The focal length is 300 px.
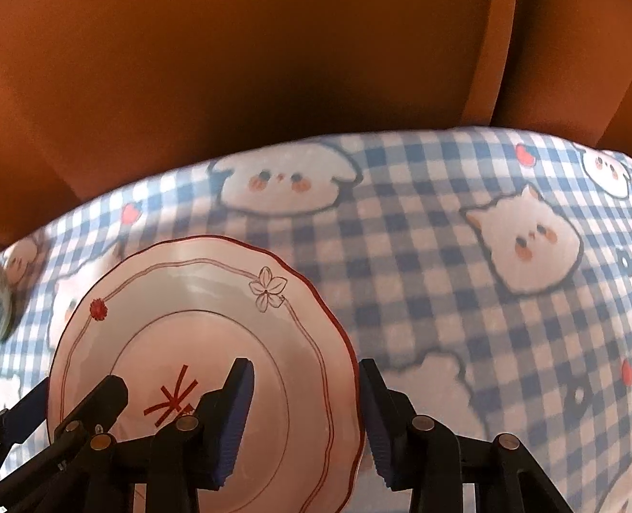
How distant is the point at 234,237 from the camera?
0.185 meters

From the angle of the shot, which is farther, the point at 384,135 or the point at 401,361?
the point at 384,135

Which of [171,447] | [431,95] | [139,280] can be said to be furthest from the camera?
[431,95]

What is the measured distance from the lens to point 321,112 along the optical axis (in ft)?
0.673

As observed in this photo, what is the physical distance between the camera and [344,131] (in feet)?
0.721

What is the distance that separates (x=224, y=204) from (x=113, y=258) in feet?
0.323

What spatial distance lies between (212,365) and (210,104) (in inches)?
7.00

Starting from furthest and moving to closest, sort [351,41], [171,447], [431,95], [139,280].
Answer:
[431,95], [351,41], [139,280], [171,447]

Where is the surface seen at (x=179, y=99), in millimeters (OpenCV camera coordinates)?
(-96, -117, 176)

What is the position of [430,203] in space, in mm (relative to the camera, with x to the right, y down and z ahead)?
(76, -37, 186)

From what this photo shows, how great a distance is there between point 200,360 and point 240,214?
0.347ft

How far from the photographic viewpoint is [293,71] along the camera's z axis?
17.3 centimetres

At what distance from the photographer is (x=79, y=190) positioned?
215 millimetres

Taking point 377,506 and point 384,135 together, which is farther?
point 384,135

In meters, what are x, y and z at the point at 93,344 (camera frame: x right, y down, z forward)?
(-0.117, 0.043, 0.118)

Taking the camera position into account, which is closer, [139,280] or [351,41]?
[139,280]

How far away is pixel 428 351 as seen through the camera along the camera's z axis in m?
0.137

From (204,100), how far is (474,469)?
245mm

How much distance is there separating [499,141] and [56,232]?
42.4cm

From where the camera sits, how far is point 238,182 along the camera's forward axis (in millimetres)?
206

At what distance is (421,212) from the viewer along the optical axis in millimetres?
183

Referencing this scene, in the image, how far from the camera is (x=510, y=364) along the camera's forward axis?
0.417ft

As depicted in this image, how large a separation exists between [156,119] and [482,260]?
24.6 centimetres
